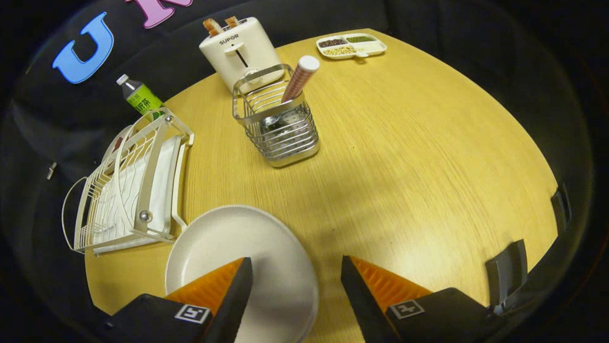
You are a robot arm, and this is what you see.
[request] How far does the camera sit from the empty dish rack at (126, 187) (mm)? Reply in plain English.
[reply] The empty dish rack at (126, 187) lies at roughly 335 mm from the camera.
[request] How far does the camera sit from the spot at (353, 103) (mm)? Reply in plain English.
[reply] The spot at (353, 103) lies at roughly 295 mm from the camera.
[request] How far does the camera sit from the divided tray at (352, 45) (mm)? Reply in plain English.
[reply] The divided tray at (352, 45) lies at roughly 373 mm from the camera.
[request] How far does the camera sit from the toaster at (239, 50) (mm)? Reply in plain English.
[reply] The toaster at (239, 50) lies at roughly 280 mm from the camera.
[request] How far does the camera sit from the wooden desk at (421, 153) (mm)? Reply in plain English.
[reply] The wooden desk at (421, 153) lies at roughly 221 mm from the camera.
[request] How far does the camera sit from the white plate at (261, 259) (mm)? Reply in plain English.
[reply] The white plate at (261, 259) lies at roughly 193 mm from the camera.
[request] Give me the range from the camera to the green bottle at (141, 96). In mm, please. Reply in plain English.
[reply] From the lens, the green bottle at (141, 96) is about 331 mm away.
